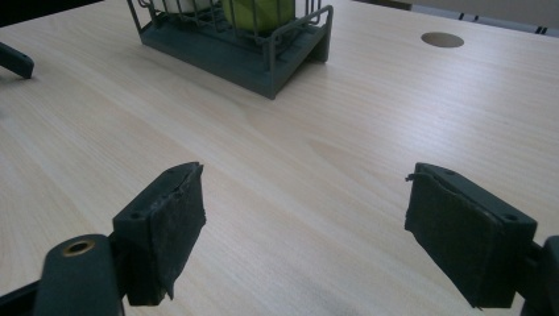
**what is distance of the point at <430, 140> to the camera
[A] 22.6 centimetres
[B] 31.8 centimetres**
[A]

**How far is the point at <223, 282> from me, looking through this camera?
[A] 29.3 centimetres
[B] 15.1 centimetres**
[B]

**How much distance lies between the point at <230, 173> and the point at <136, 149>, point to point?
[A] 4.6 centimetres
[B] 8.4 centimetres**
[B]

**what's the real distance the point at <278, 119> to the point at <156, 94>
[A] 13.2 centimetres
[B] 6.2 centimetres**
[A]

**In terms of distance to the camera, which is greater: the point at <501, 16> or the point at <278, 119>?
[A] the point at <501, 16>
[B] the point at <278, 119>**
[A]

**Is the point at <136, 149> nearer than 50 centimetres to the camera or not?
[A] Yes
[B] No**
[A]

**the point at <230, 173> or the point at <156, 94> nearer to camera
[A] the point at <156, 94>
[B] the point at <230, 173>**
[B]

**How far is it from the point at <430, 140> over to the point at <501, 16>?
[A] 155.2 centimetres
[B] 310.3 centimetres**
[A]

